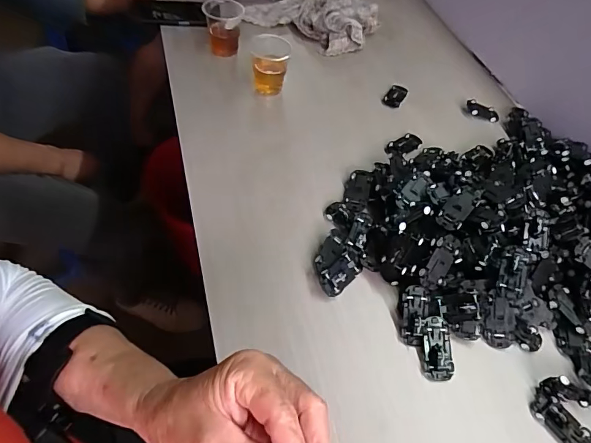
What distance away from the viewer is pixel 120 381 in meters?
0.29

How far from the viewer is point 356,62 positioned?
76.8 cm

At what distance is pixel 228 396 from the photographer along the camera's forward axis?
24.2cm

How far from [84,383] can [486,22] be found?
1500 millimetres

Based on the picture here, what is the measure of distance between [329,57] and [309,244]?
0.43m

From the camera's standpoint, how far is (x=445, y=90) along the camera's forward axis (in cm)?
71.6

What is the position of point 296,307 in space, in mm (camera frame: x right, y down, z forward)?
(2, 97, 463)

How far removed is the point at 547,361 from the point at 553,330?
43 millimetres

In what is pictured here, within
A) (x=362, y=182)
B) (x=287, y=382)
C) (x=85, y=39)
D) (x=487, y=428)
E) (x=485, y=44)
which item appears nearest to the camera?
(x=287, y=382)

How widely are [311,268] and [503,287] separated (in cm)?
21.9

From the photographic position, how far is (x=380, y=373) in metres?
0.42

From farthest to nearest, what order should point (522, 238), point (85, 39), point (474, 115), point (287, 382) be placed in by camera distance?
point (85, 39), point (474, 115), point (522, 238), point (287, 382)

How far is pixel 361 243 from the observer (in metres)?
0.50

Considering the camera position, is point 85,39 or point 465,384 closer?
point 465,384

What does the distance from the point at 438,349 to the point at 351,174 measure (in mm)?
258

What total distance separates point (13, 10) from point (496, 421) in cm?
143.4

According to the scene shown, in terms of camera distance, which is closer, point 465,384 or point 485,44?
point 465,384

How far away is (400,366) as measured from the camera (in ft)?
1.40

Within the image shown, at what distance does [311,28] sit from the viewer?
772 mm

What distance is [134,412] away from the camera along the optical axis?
267 millimetres

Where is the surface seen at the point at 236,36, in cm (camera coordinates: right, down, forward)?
(-9.7, -30.8, 68.7)

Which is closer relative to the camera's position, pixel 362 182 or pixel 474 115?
pixel 362 182

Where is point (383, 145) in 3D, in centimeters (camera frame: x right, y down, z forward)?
(13.7, -11.7, 62.3)
